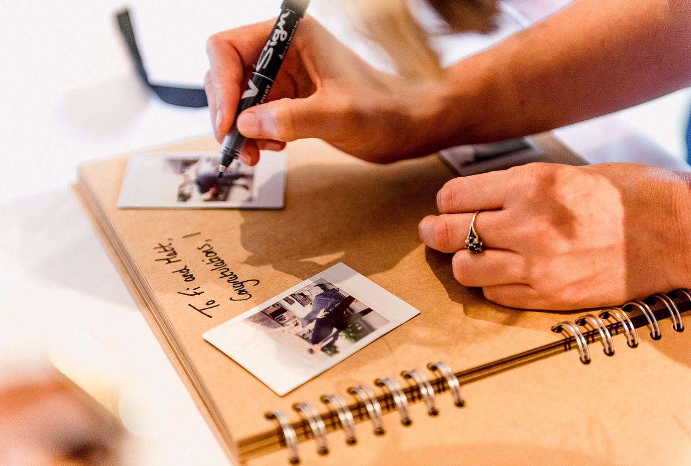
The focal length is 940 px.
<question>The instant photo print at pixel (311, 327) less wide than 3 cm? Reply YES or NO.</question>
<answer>NO.</answer>
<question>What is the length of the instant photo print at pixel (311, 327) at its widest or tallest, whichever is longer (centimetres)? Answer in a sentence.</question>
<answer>The maximum extent of the instant photo print at pixel (311, 327) is roughly 9 cm.</answer>
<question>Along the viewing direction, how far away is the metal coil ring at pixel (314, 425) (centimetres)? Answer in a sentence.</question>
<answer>The photo places the metal coil ring at pixel (314, 425) at a depth of 42 cm.</answer>
